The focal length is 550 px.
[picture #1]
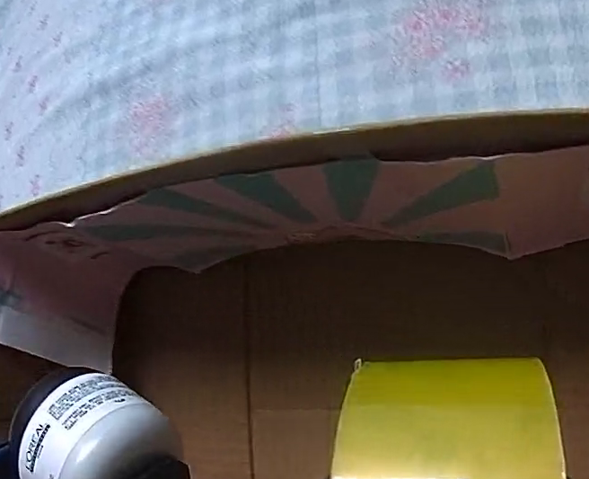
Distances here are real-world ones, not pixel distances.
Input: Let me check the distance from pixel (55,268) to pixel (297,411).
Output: About 13.1 cm
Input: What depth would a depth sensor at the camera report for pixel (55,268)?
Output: About 24.2 cm
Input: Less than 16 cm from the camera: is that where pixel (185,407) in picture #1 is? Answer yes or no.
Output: No
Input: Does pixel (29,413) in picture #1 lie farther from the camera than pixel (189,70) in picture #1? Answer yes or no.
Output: No
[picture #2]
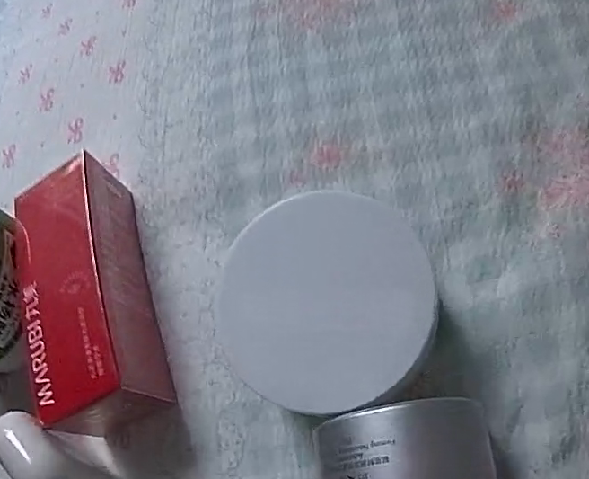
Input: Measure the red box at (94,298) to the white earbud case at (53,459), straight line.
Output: About 5.4 cm
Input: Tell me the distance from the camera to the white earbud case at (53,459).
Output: About 15.9 cm
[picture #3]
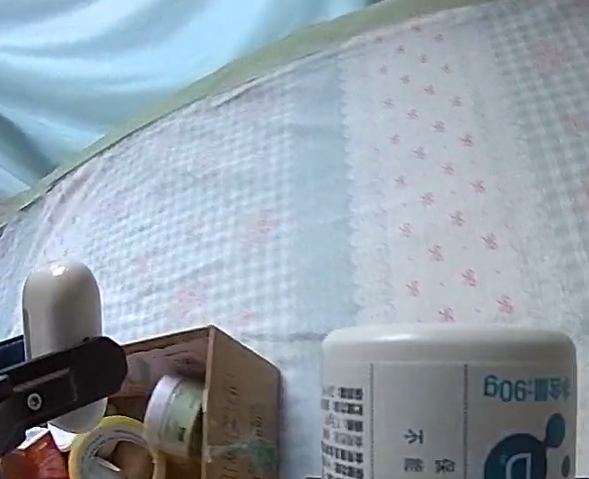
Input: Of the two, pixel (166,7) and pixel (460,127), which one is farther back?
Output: Pixel (166,7)
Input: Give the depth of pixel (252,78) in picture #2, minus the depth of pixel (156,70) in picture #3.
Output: -81.8 cm
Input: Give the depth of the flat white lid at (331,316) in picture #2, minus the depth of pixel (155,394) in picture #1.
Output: -10.8 cm
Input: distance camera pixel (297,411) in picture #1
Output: About 22.6 cm
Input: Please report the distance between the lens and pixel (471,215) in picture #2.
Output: About 19.1 cm
